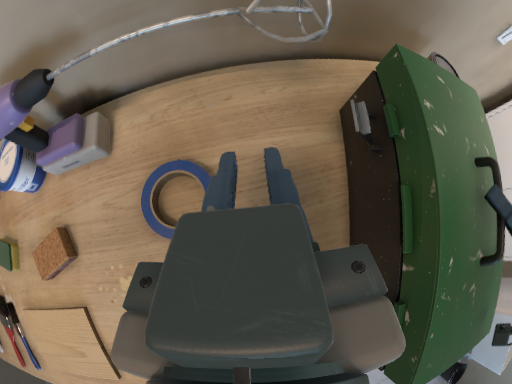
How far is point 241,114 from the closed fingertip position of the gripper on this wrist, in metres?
0.193

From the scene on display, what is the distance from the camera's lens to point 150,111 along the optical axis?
1.051 ft

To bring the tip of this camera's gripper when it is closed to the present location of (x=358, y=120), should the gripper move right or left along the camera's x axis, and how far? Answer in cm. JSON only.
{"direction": "right", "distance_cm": 11.5}

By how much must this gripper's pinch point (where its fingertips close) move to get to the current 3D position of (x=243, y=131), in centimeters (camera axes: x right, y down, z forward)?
(-1.5, -6.9, 15.9)

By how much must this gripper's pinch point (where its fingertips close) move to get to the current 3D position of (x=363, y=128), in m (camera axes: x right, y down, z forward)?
(0.121, -0.042, 0.036)

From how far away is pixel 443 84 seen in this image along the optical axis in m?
0.169

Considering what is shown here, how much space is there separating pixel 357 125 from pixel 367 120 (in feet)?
0.053

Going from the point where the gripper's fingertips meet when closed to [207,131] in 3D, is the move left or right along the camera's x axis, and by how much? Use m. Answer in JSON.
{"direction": "left", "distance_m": 0.073}

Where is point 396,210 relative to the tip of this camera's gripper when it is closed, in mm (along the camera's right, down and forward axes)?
(163, 47, 36)

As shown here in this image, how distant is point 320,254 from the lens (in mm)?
63

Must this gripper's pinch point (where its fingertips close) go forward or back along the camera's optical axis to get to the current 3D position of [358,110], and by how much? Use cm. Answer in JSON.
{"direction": "forward", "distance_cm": 4.1}

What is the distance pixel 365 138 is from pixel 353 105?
0.130ft

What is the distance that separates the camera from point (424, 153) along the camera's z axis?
0.158 m

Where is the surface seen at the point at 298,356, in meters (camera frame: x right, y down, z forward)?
(0.006, 0.025, 0.025)

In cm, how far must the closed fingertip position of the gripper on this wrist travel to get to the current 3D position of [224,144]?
16.7

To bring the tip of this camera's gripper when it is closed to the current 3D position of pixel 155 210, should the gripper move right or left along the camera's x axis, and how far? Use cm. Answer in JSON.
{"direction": "left", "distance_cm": 13.9}

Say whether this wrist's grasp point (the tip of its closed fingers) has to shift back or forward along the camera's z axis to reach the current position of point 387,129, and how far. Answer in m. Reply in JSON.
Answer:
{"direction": "forward", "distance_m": 0.049}

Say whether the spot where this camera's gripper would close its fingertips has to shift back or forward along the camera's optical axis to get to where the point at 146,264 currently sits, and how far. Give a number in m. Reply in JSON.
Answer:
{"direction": "back", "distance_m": 0.102}

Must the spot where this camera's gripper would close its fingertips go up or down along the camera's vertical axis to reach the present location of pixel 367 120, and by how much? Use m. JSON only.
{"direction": "up", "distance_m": 0.051}

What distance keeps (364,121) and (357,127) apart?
0.052 ft
